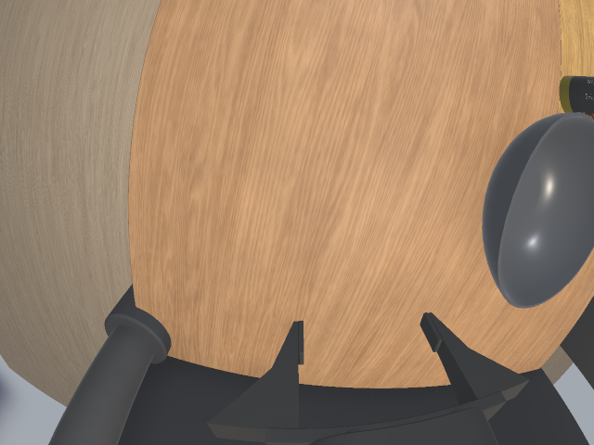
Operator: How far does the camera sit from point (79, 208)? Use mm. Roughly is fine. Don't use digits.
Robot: One thousand seventy-one millimetres.
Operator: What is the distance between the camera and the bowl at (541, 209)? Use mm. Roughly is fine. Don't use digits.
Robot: Two hundred twelve millimetres.
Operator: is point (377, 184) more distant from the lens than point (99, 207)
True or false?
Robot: False.
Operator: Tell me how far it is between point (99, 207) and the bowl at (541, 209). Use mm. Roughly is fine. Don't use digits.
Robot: One thousand five hundred twenty-three millimetres.
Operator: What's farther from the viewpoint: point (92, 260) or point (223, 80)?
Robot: Point (92, 260).
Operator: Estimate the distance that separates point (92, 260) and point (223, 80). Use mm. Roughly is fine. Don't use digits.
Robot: One thousand five hundred thirty-five millimetres.
